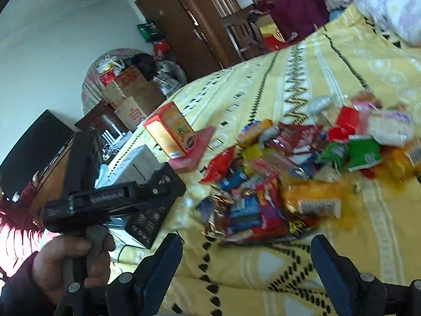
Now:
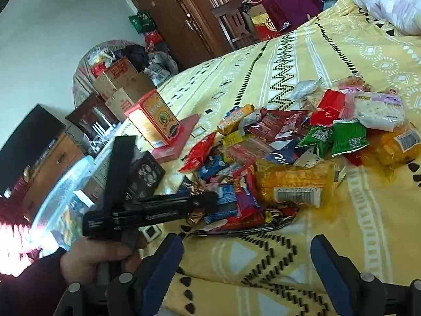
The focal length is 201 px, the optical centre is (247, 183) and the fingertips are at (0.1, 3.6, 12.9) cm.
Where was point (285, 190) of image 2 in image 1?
[309, 203]
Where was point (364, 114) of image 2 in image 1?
[377, 131]
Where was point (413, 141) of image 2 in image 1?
out of view
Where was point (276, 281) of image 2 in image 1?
[301, 286]
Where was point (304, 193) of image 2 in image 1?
[327, 206]
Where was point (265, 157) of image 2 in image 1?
[287, 171]
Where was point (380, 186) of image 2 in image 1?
[391, 197]
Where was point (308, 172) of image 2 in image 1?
[328, 186]
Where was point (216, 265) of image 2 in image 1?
[244, 273]
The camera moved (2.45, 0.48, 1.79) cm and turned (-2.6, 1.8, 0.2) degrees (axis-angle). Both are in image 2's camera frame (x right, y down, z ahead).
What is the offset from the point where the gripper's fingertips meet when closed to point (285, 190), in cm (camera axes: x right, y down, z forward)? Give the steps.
In image 1: (309, 203)
Lens distortion: too large to triangulate
Estimated depth ≈ 21.4 cm
Right of the camera ≈ 4.2 cm
Down from the camera ≈ 0.7 cm
Offset = (right, down, depth) - fingertips = (4.2, 0.7, 21.4) - (0.1, 3.6, 12.9) = (4.1, -2.9, 8.5) cm
Between the fingers? no
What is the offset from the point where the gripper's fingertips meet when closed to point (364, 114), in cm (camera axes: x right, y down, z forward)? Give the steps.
In image 1: (377, 131)
Lens distortion: too large to triangulate
Estimated depth ≈ 21.6 cm
Right of the camera ≈ 15.1 cm
Down from the camera ≈ -8.9 cm
Offset = (right, down, depth) - fingertips = (15.1, -8.9, 21.6) - (0.1, 3.6, 12.9) = (15.0, -12.5, 8.7) cm
Between the fingers? no
